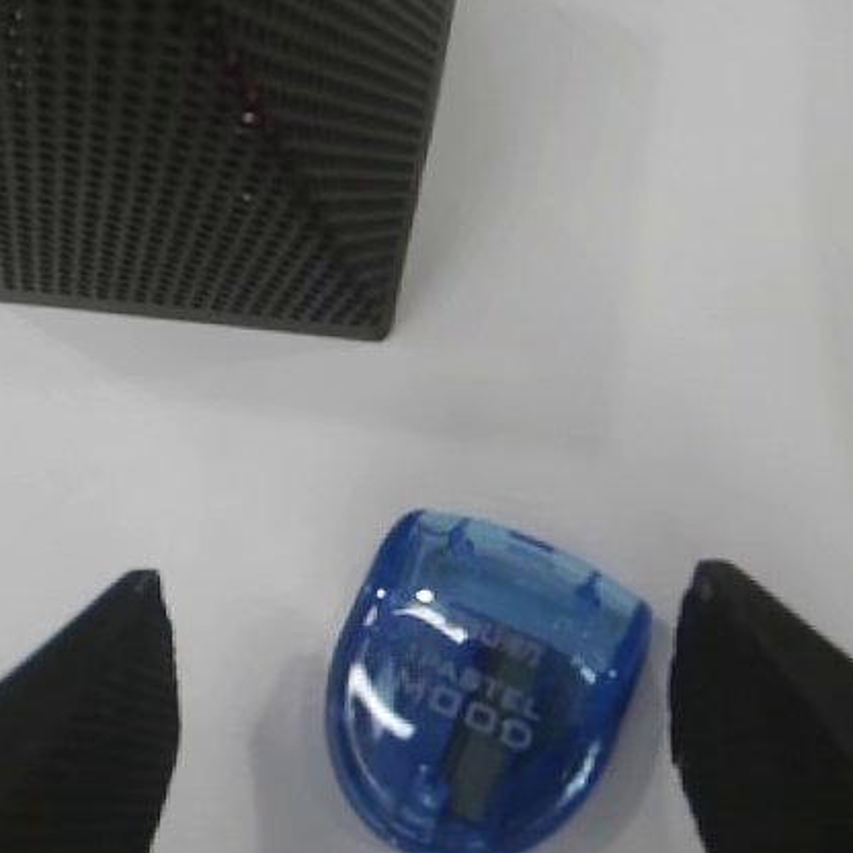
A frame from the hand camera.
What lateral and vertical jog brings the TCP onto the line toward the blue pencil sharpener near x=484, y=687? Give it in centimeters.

0.8 right, 1.2 down

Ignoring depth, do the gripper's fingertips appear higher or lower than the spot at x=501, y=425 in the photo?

lower

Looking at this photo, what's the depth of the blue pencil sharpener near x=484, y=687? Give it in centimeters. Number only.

12.5

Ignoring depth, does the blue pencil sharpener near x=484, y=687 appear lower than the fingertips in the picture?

yes

